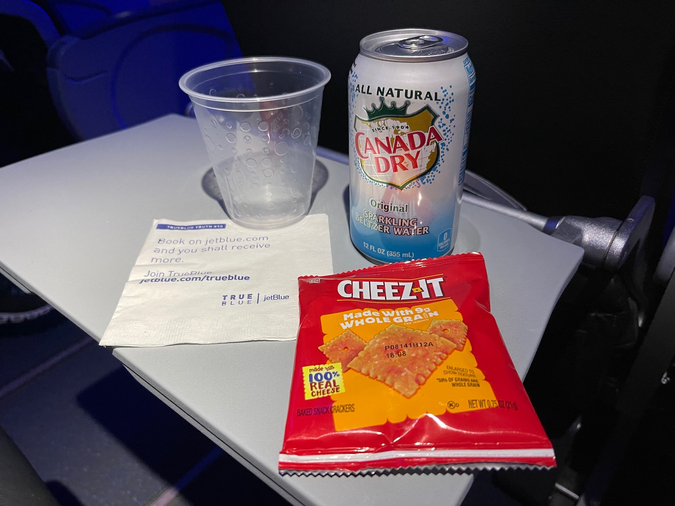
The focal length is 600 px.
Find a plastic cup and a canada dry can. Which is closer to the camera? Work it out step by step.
Plastic cup: at (260, 133), depth ~ 36.4 cm
Canada dry can: at (409, 142), depth ~ 28.7 cm
Compare the depths: 28.7 < 36.4
Closer: canada dry can
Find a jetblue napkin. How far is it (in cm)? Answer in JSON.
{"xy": [217, 283], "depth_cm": 33.1}
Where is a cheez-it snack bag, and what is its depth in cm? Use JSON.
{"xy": [406, 374], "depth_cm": 25.3}
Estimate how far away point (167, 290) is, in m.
0.327
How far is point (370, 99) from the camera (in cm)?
28.5
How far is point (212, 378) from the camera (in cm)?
27.7
